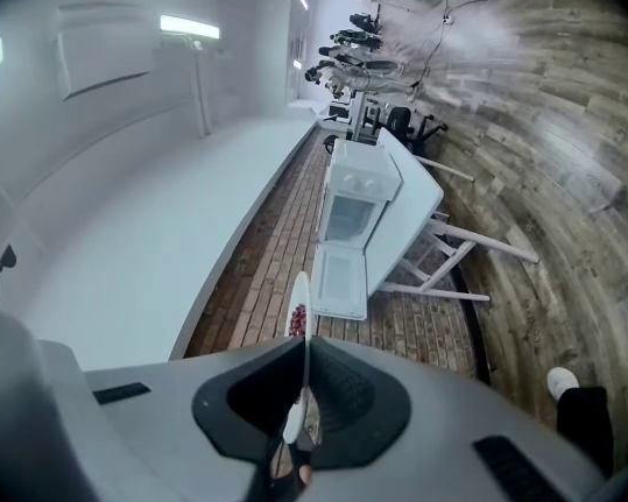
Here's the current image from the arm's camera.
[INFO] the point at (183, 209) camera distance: 91.3 centimeters
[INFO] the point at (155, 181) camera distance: 110.7 centimeters
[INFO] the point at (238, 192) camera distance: 106.7 centimeters
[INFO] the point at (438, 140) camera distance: 132.8 centimeters
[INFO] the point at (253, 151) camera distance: 156.4 centimeters
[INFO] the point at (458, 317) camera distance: 77.6 centimeters
